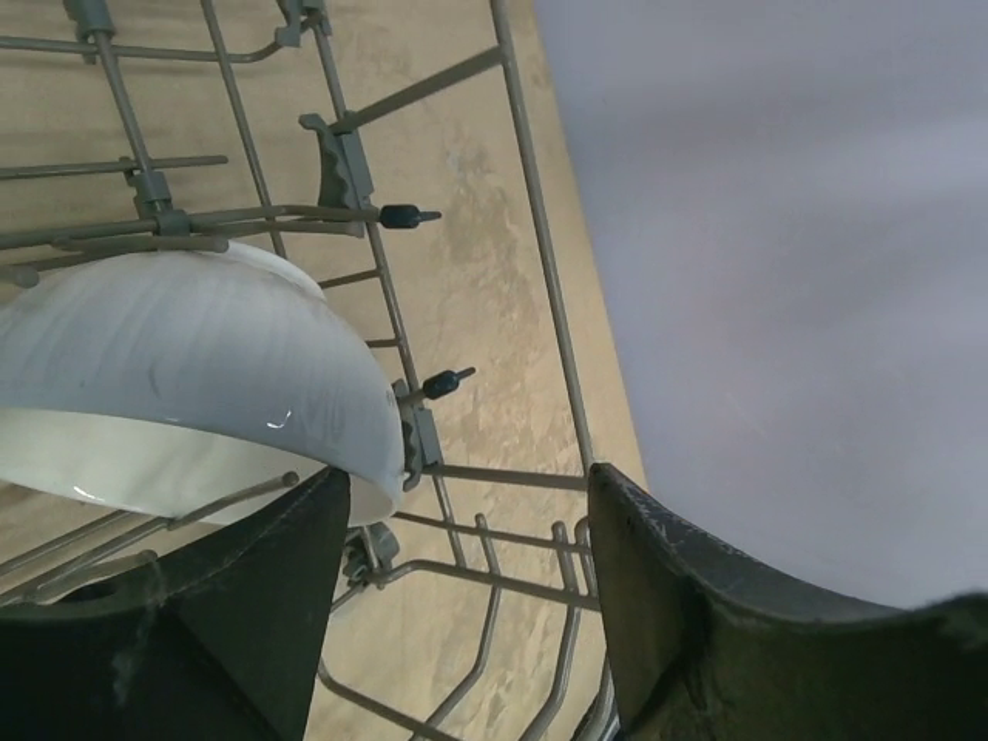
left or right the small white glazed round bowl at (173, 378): left
